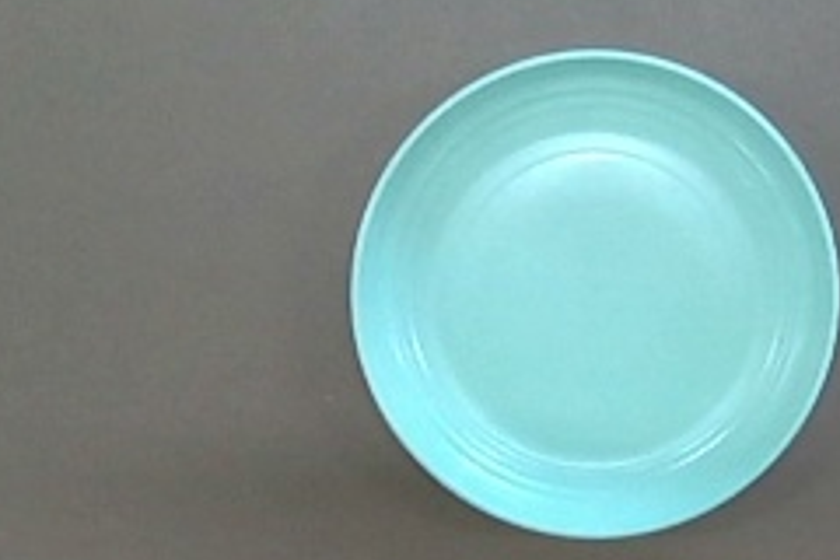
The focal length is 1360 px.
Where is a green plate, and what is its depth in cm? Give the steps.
Position in the image: (600, 292)
Endpoints: (421, 120), (768, 467)
Apparent size = √((768 - 421)² + (467 - 120)²) = 491 px
True size ≈ 19.9 cm
Distance from the camera = focal length · true size / apparent size = 1360 · 19.9 / 491 = 55.1 cm
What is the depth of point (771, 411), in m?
0.567
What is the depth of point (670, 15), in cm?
54.8
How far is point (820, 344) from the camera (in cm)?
55.4
